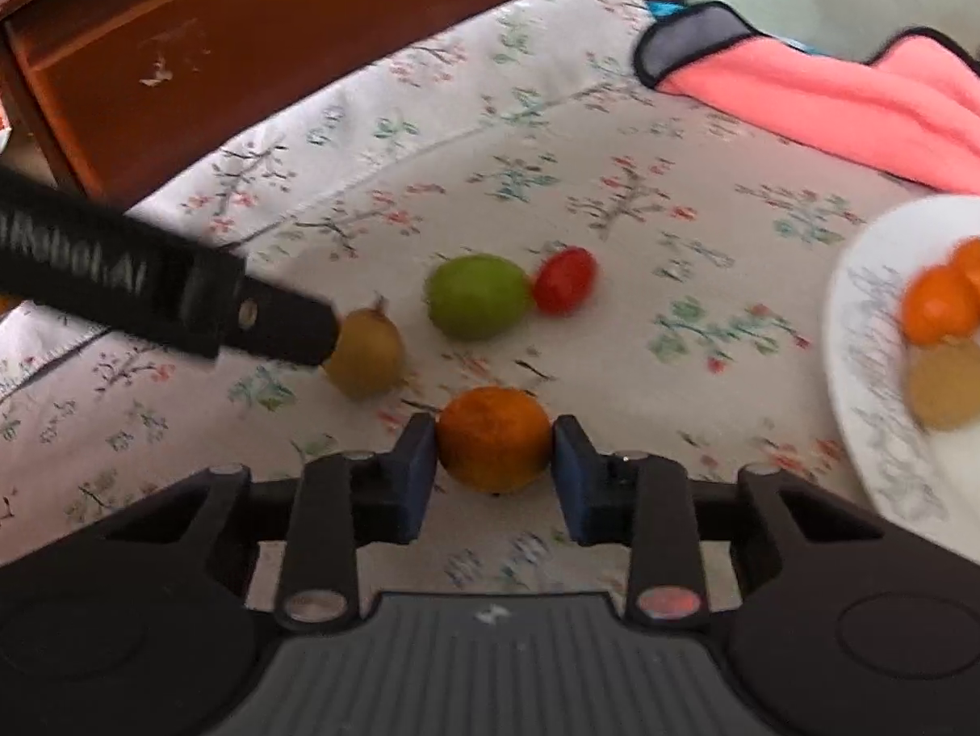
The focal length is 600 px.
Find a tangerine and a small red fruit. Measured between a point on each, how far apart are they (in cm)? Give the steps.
Tangerine: pixel (492, 435), depth ≈ 13.2 cm
Small red fruit: pixel (568, 278), depth ≈ 20.5 cm
Difference in the image plane ≈ 4.5 cm
Depth difference = 20.5 - 13.2 = 7.3 cm
Distance = sqrt(difference in the image plane^2 + depth difference^2) = sqrt(4.5^2 + 7.3^2) = 8.6 cm
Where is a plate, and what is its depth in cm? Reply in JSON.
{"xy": [972, 504], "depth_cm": 12.7}
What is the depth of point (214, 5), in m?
0.254
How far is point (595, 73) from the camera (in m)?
0.344
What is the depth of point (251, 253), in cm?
26.9
